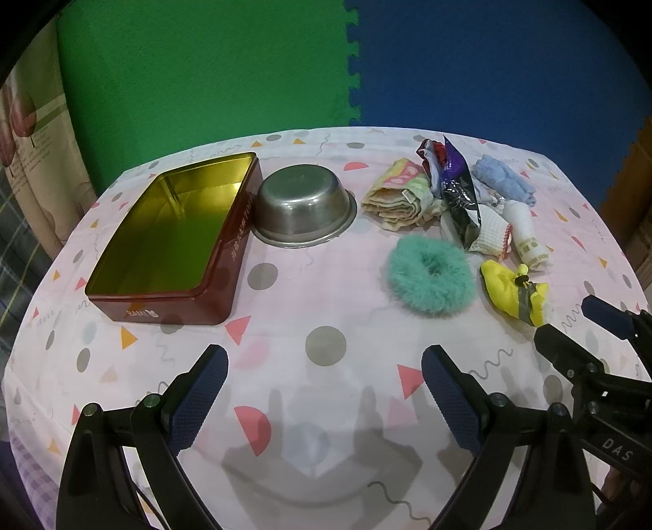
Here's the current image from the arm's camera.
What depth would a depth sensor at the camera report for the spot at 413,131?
around 43.7 cm
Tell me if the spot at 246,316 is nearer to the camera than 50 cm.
yes
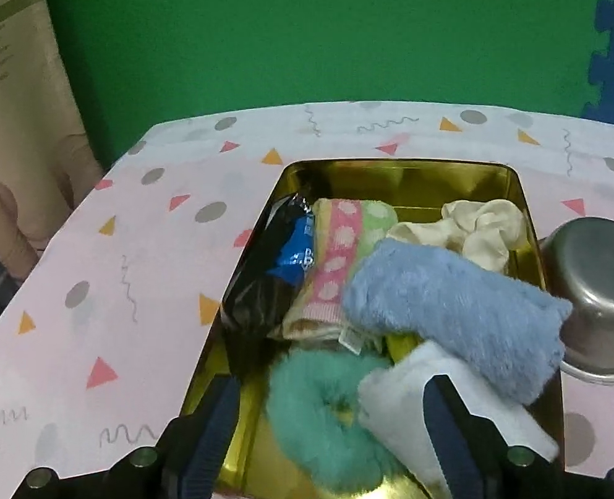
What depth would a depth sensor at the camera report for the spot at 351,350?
around 19.7 cm
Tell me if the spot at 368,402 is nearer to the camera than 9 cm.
no
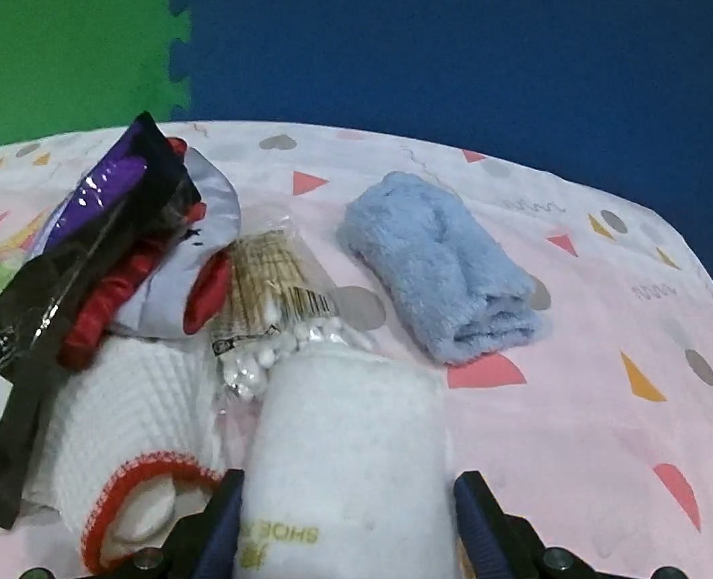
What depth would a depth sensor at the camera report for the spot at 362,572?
around 7.9 cm
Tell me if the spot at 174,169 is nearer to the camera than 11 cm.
no
